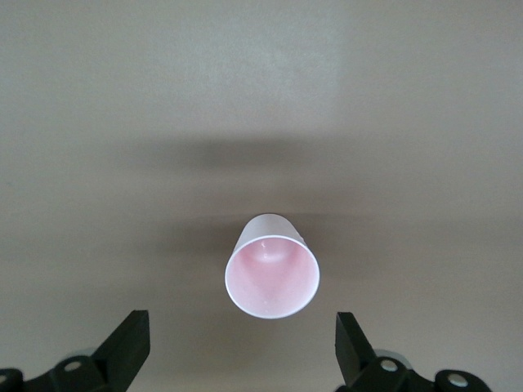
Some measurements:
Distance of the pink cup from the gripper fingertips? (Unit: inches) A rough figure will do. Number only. 7
